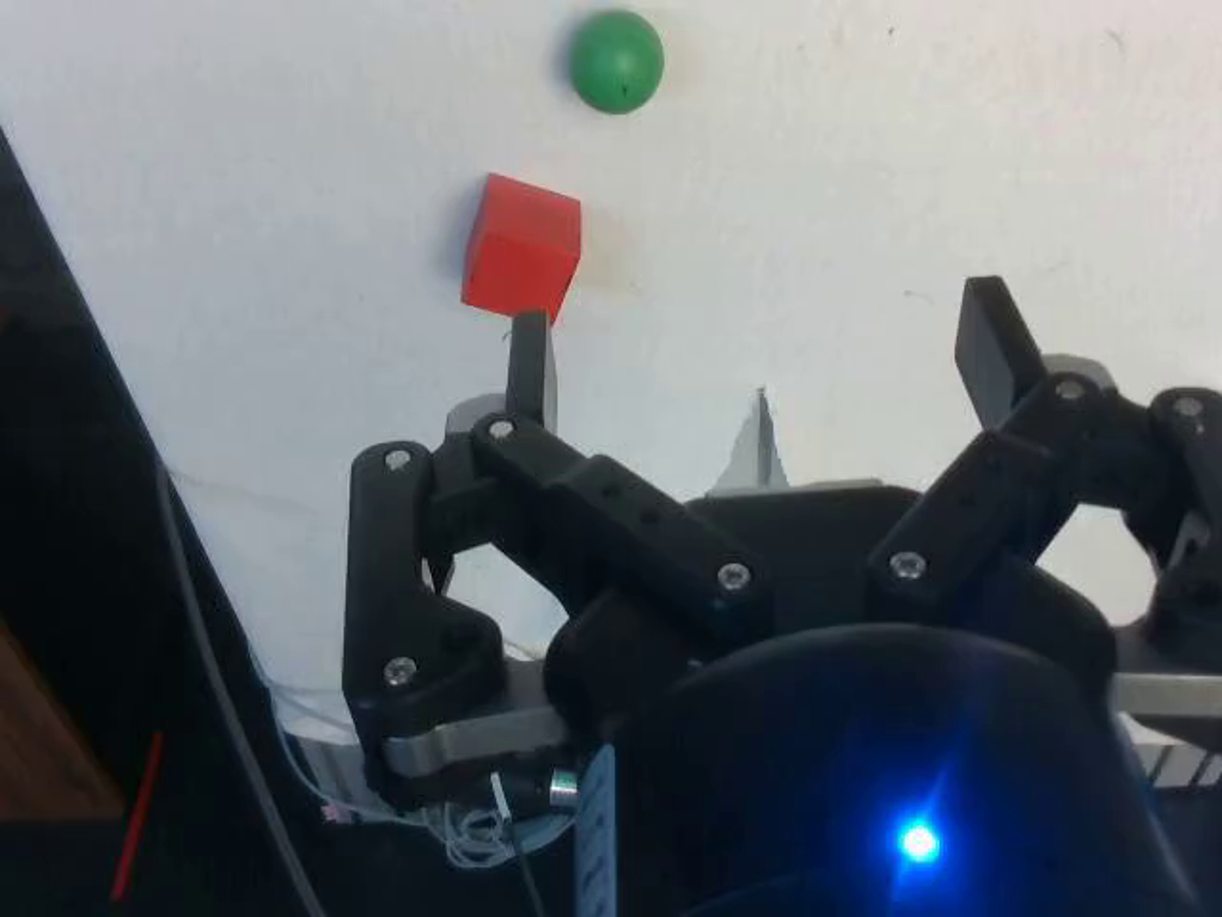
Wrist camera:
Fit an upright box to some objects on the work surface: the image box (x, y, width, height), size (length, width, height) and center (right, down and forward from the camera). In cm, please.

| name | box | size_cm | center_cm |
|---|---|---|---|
| green ball | [569, 11, 95, 102] | [3.8, 3.7, 4.0] | [0.3, -18.4, 53.2] |
| red cube | [462, 174, 118, 149] | [5.3, 5.0, 5.1] | [-4.6, -11.0, 59.7] |

